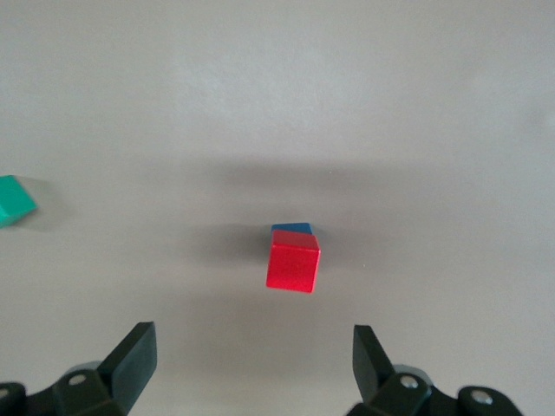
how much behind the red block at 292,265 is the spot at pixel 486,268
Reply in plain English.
Something like 0.106m.

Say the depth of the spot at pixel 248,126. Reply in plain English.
It's 0.403m away.

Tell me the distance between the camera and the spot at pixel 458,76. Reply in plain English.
0.389m from the camera.

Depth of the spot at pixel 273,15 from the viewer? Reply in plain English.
0.373m from the camera.

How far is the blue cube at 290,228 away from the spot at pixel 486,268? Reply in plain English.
~0.271m

